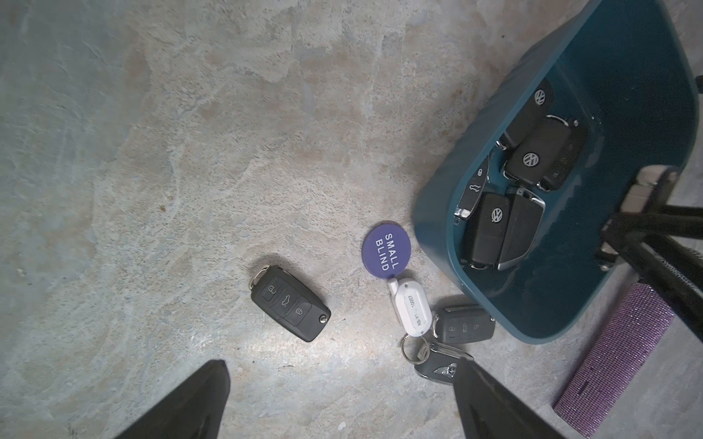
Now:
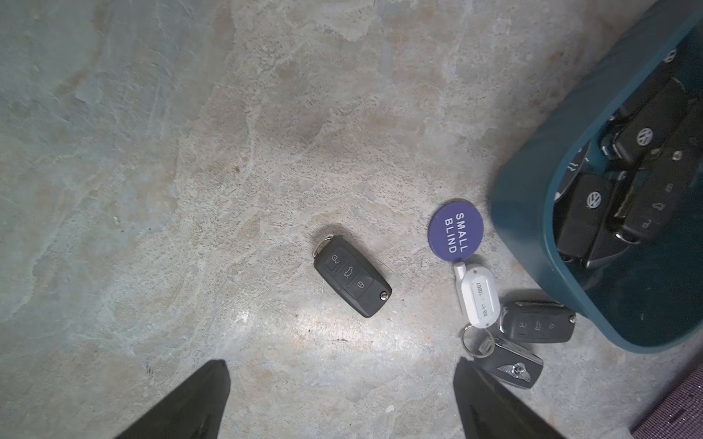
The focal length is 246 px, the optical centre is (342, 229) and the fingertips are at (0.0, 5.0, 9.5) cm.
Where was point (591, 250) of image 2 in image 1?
[499, 257]
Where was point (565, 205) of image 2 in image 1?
[475, 221]
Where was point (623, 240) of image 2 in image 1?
[523, 246]
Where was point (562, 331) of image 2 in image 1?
[485, 330]
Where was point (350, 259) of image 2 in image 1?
[286, 288]
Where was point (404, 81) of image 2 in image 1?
[326, 118]
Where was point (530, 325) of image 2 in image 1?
[458, 328]
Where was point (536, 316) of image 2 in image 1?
[463, 320]
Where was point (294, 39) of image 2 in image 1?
[215, 81]
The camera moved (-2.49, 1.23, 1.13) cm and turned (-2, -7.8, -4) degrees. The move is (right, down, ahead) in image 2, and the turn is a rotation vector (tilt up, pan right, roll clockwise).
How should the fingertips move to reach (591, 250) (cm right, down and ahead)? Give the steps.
Same point in image 1: (499, 257)
Lens distortion: small
Corrected for the turn = (499, 257) rotated by (2, 7.8, 4) degrees = (548, 264)
Disparity in x = 548 - 591 = -43 px
Pixels from centre = 548 - 342 = 206 px
Depth = (focal length * move right - pixels from centre * move ahead) / disparity = (246 * (-2.49) - 206 * 1.13) / (-43) = (-612.54 - 232.78) / (-43) = -845.32 / (-43) = 19.7 cm
Right of the camera ~ 20.0 cm
Down from the camera ~ 1.5 cm
From the fingertips = (right, down, depth) - fingertips = (20.0, 1.5, 19.7) - (0.0, 5.0, 9.5) = (20.0, -3.5, 10.2) cm
Would closing now pinch that exact spot? no
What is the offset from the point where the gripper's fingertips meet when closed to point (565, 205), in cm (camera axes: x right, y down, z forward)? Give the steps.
Same point in image 1: (475, 221)
Lens distortion: small
Corrected for the turn = (475, 221) rotated by (2, 7.8, 4) degrees = (523, 223)
Disparity in x = 523 - 565 = -42 px
Pixels from centre = 523 - 342 = 181 px
Depth = (focal length * move right - pixels from centre * move ahead) / disparity = (246 * (-2.49) - 181 * 1.13) / (-42) = (-612.54 - 204.53) / (-42) = -817.07 / (-42) = 19.5 cm
Right of the camera ~ 17.8 cm
Down from the camera ~ -1.8 cm
From the fingertips = (right, down, depth) - fingertips = (17.8, -1.8, 19.5) - (0.0, 5.0, 9.5) = (17.8, -6.8, 10.0) cm
Would closing now pinch that exact spot? no
